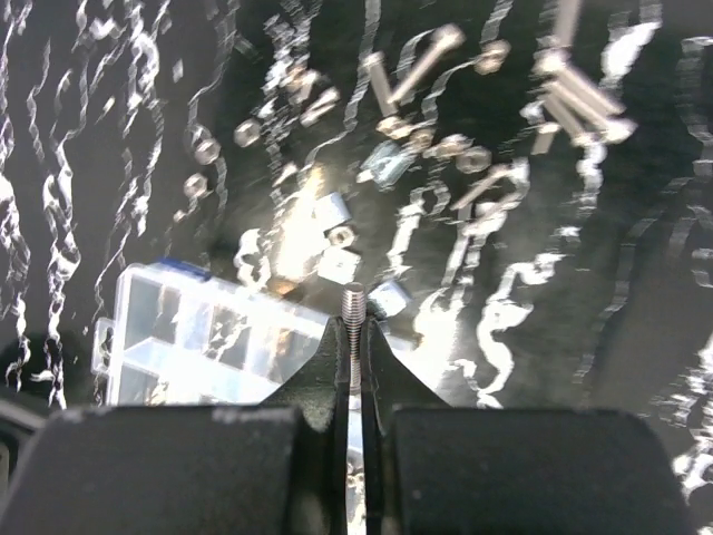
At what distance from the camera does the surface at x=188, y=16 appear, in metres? That's 0.274 m.
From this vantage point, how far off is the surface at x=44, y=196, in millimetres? 328 mm.
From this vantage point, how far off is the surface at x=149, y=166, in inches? About 11.9 in.
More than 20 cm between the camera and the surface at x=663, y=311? yes
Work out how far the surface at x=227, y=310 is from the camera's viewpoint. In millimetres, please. It's about 312 mm away.
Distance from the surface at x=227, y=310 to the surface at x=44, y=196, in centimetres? About 16.9 cm, straight-line.
